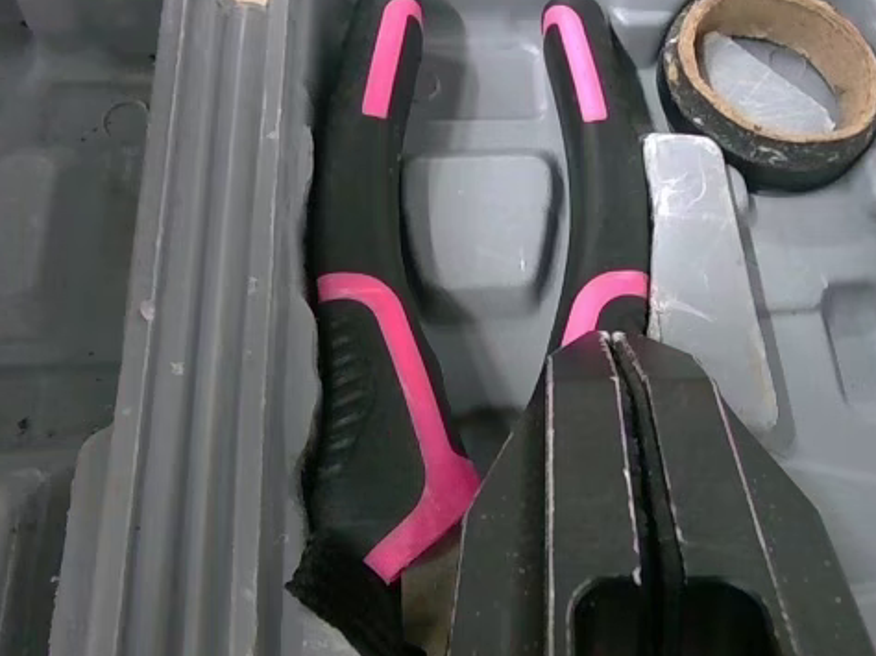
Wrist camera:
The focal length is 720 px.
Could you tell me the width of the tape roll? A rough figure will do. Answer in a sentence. The tape roll is approximately 4 cm in width.
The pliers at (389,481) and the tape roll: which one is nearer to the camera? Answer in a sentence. Between the pliers at (389,481) and the tape roll, the one more in the foreground is the pliers.
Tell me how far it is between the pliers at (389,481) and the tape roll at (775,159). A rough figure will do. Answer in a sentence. Between the pliers at (389,481) and the tape roll at (775,159), the distance is 8 cm.
